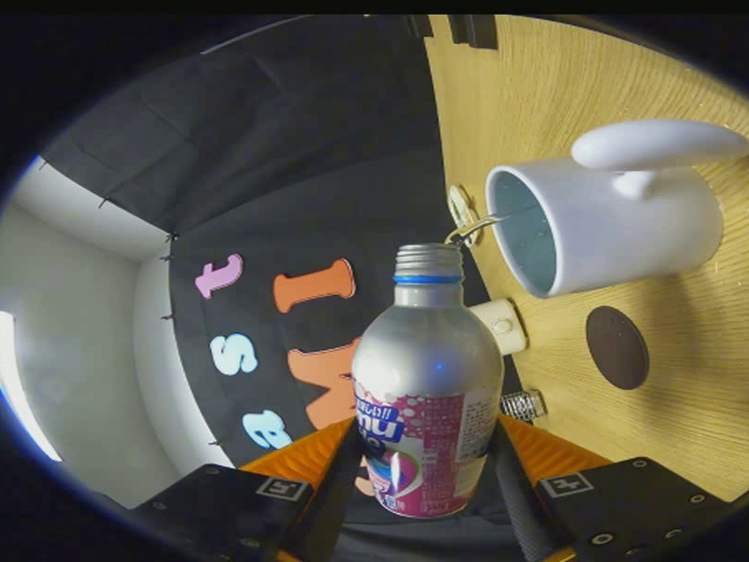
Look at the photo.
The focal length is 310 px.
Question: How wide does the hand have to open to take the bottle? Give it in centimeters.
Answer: About 5.6cm.

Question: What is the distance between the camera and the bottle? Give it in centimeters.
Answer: About 10.2cm.

